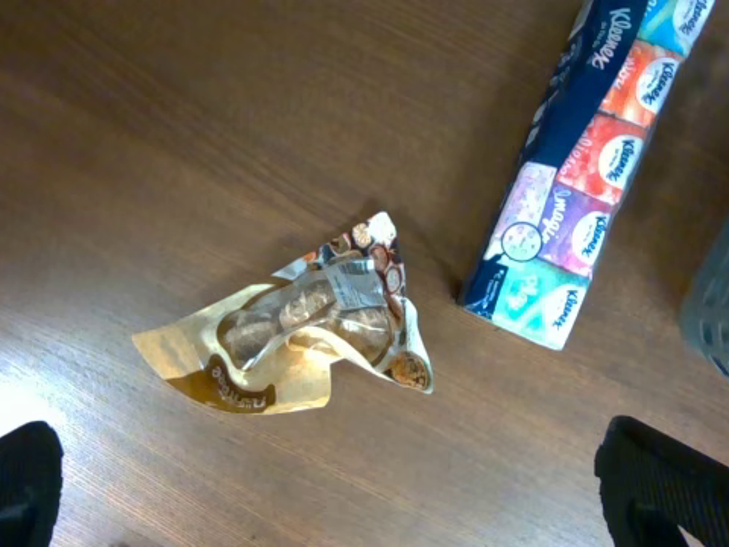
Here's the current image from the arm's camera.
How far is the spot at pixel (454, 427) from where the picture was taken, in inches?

15.6

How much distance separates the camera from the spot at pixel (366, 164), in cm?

39.7

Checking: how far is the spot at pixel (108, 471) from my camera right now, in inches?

15.9

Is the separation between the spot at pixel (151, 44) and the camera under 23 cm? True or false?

false

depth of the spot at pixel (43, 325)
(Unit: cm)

40.5

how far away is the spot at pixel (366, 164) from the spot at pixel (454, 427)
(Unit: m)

0.222

